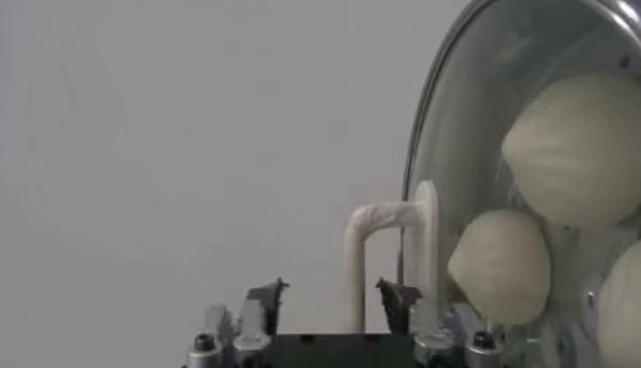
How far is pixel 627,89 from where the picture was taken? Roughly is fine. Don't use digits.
Twenty centimetres
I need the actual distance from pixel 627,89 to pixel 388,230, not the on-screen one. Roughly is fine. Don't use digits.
Thirty-seven centimetres
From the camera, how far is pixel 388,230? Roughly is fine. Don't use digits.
Fifty-five centimetres
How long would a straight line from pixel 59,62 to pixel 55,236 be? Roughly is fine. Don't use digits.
Twenty-one centimetres
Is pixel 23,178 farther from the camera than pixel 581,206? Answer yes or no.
Yes
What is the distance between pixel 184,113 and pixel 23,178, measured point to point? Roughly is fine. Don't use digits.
Twenty-one centimetres
